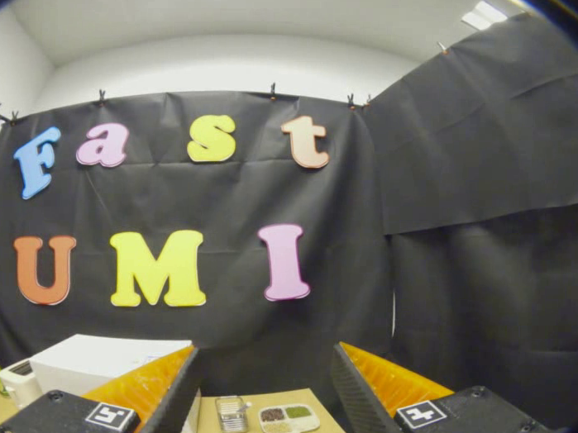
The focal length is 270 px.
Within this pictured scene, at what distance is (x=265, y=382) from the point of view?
0.835m

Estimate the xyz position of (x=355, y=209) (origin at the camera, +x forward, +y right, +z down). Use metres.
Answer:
(1.082, 0.278, -0.037)

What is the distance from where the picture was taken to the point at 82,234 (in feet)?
2.609

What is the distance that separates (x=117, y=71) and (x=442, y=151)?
1.669 metres

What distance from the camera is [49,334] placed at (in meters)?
0.625

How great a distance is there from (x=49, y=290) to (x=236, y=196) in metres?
0.889

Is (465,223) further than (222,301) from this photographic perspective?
No

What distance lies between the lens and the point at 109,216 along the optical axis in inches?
33.45

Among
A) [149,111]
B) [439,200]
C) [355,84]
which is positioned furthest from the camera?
[355,84]

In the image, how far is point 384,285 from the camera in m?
1.025

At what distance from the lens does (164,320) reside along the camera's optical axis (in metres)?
0.809

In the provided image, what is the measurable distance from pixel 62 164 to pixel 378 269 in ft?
4.715

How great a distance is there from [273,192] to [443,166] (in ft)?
2.141

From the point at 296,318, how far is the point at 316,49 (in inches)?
75.22

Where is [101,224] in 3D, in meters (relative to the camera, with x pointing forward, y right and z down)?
(0.832, -0.707, 0.014)

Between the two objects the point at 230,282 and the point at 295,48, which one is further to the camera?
the point at 295,48

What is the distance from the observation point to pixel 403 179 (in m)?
1.005

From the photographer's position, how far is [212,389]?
30.34 inches

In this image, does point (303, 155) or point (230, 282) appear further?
point (303, 155)

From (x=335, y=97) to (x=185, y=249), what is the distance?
3.925ft

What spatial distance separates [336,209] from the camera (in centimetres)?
107.7

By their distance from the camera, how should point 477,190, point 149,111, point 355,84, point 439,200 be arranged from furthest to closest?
point 355,84, point 149,111, point 439,200, point 477,190

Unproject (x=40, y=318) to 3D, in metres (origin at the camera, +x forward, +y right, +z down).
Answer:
(0.630, -0.979, 0.432)
